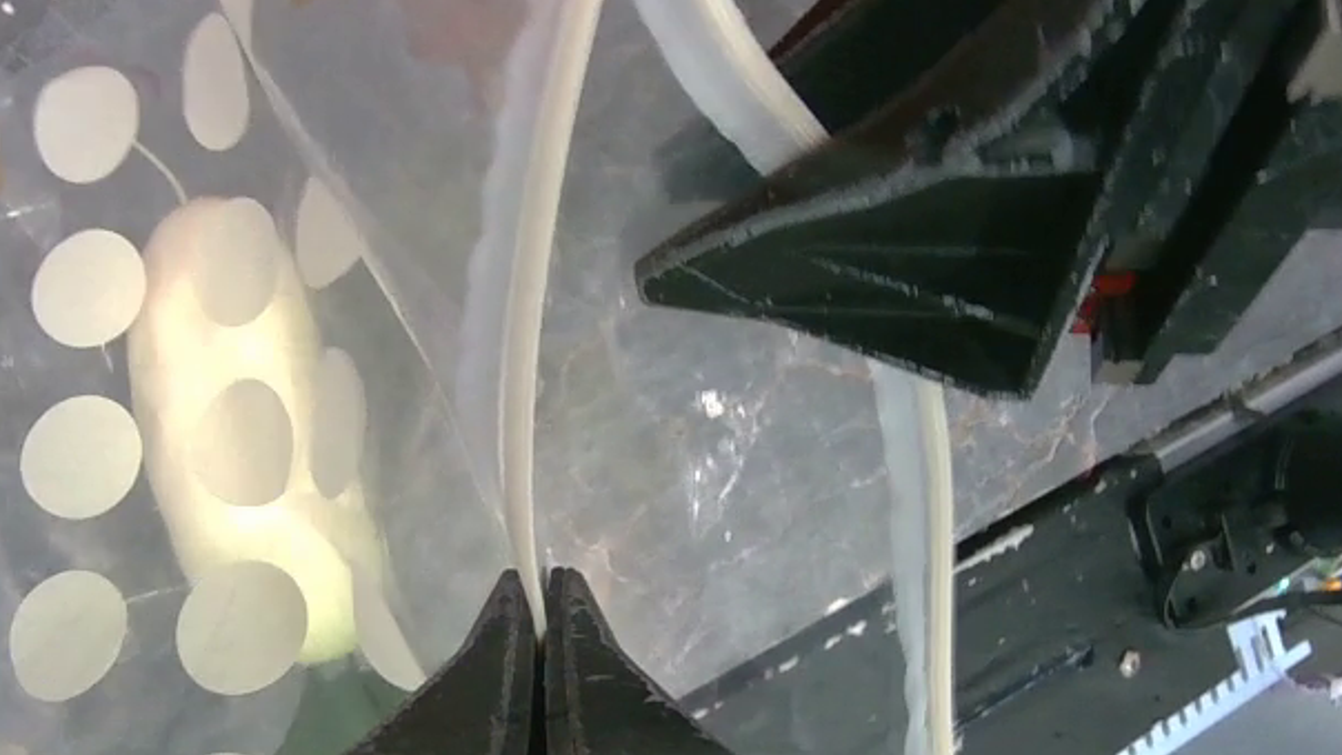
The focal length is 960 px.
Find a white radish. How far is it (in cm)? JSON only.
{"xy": [241, 460], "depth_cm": 29.7}
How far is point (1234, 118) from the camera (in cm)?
12.9
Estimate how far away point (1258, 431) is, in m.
0.43
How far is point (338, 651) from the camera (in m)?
0.30
